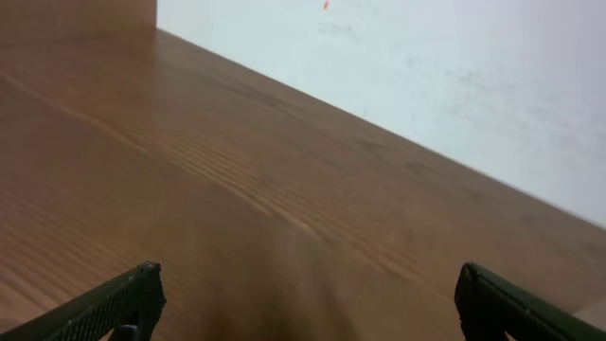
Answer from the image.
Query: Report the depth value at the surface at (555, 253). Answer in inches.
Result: 17.7 inches.
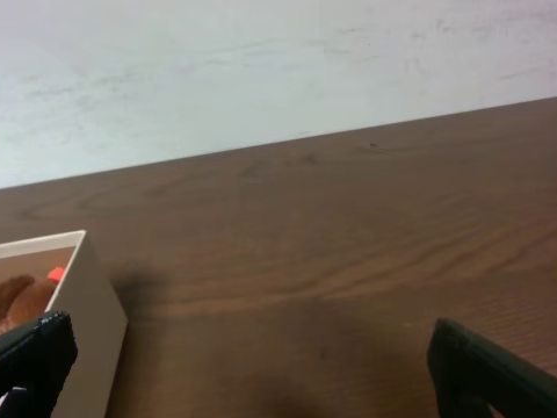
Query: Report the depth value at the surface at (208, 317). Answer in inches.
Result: 12.7 inches.
